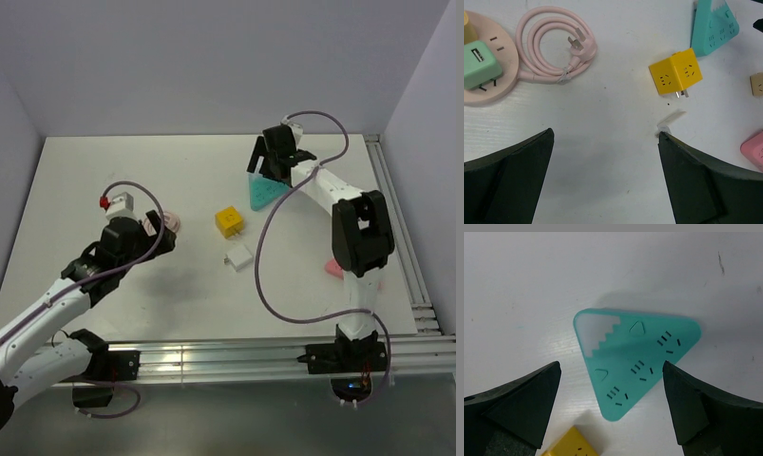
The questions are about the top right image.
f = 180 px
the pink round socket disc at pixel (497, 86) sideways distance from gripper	0.126 m to the left
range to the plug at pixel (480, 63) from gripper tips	0.129 m
